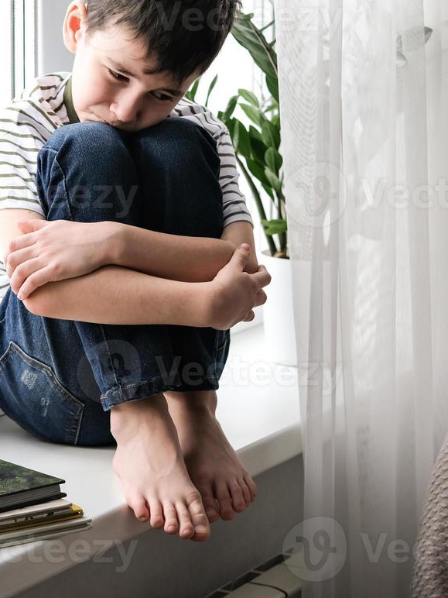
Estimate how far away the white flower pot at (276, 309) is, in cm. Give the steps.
Edges: (275, 257), (281, 363)
Real size ~ 17.0 cm
Apparent size = sqrt((281 - 275)**2 + (363 - 257)**2) = 106 px
Focal length ~ 980 px
Depth = focal length * real size / apparent size = 980 * 17.0 / 106 = 157.2 cm
